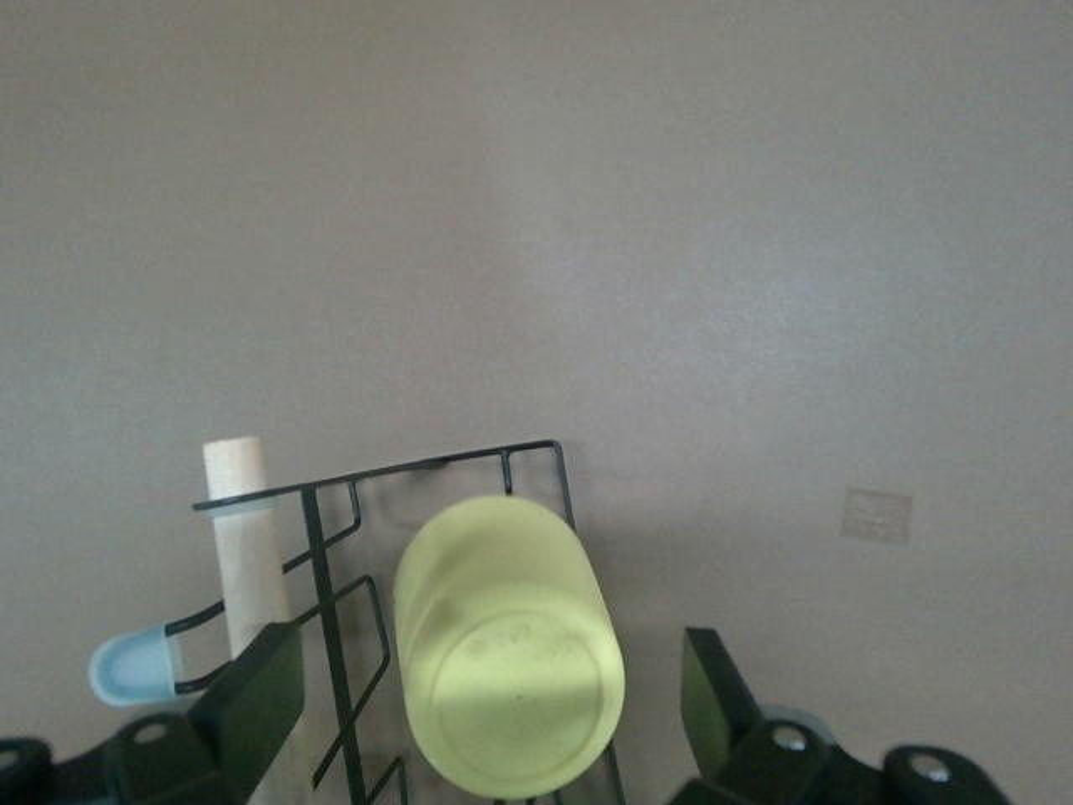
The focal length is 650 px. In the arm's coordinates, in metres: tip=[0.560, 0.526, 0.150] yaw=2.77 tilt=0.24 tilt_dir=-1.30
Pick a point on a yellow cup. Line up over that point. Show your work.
Yellow cup: pixel (508, 646)
Spot straight below the gripper: (498, 641)
Error right in the image ≈ 0.004 m
Error up in the image ≈ -0.001 m
Image right, in the arm's axes = (cos(yaw), sin(yaw)) = (cos(2.77), sin(2.77)) = (-0.932, 0.363)
Image up, in the arm's axes = (-sin(yaw), cos(yaw)) = (-0.363, -0.932)
Move = error right × image right + error up × image up = 0.004 × (-0.932, 0.363) + (-0.001) × (-0.363, -0.932) = (-0.003, 0.002) m
New position = tip + move = (0.560, 0.526) + (-0.003, 0.002) = (0.557, 0.528) m
Distance to move = √((-0.003)² + 0.002²) = 0.004 m
Lined up already (within 0.02 m)? 0.004 < 0.02, so yes
